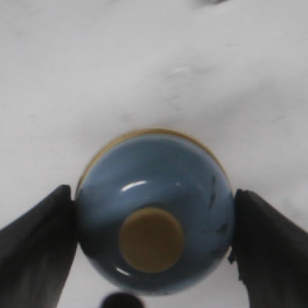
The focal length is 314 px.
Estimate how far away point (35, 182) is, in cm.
19.0
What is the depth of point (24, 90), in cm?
19.2
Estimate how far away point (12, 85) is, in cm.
19.3
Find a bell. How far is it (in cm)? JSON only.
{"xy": [154, 221], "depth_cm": 9.4}
